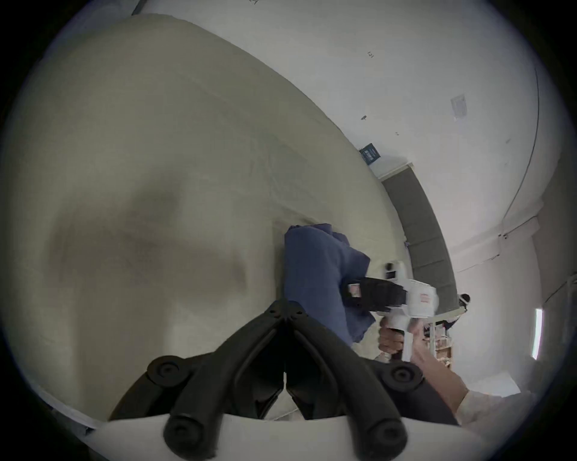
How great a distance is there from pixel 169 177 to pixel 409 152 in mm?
1579

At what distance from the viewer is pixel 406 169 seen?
1135 mm

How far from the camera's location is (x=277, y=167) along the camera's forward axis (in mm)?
244

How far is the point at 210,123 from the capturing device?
177 millimetres

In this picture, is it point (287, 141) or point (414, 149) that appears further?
point (414, 149)

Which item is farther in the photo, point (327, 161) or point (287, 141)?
point (327, 161)

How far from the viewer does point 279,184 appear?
0.766 feet

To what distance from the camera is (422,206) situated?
0.965 meters

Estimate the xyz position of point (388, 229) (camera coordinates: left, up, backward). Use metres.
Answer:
(-0.476, 0.009, -0.730)

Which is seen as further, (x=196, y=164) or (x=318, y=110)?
(x=318, y=110)

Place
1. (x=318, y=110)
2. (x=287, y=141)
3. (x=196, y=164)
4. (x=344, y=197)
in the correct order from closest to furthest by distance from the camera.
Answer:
(x=196, y=164)
(x=287, y=141)
(x=344, y=197)
(x=318, y=110)

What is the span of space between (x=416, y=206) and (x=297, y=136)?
110.2cm

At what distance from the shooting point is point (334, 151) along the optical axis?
533 mm

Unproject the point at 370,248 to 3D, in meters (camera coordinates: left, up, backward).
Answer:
(-0.221, -0.046, -0.431)

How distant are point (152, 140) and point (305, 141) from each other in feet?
1.110

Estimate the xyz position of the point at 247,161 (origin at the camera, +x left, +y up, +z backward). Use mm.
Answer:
(53, 89, -202)

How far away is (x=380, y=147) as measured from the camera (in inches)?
42.59

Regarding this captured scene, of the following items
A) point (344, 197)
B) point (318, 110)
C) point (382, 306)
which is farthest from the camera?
point (318, 110)

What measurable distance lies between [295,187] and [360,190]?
1.367 ft

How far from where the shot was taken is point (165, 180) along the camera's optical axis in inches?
4.69

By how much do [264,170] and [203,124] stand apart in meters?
0.104

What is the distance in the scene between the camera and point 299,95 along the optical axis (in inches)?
24.74

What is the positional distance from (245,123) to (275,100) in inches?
8.88
